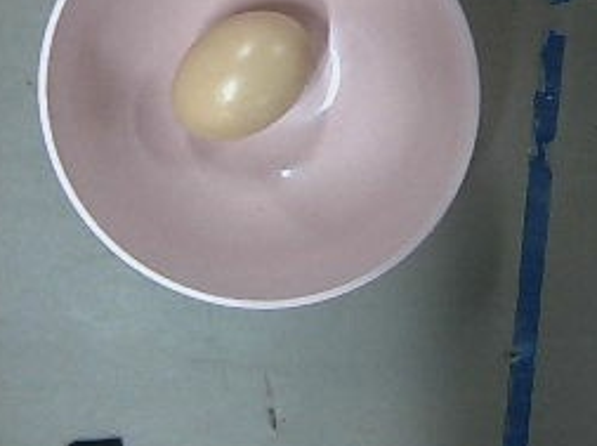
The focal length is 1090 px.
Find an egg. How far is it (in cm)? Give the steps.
Pixel: (244, 76)
Opposite edges: (188, 129), (294, 22)
Apparent size = √((294 − 188)² + (129 − 22)²) = 151 px
Actual size ≈ 5.6 cm
Distance = focal length × actual size ÷ apparent size = 1090 × 5.6 ÷ 151 = 40.4 cm
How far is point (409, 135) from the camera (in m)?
0.413
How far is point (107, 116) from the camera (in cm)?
40.1
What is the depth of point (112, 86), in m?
0.406
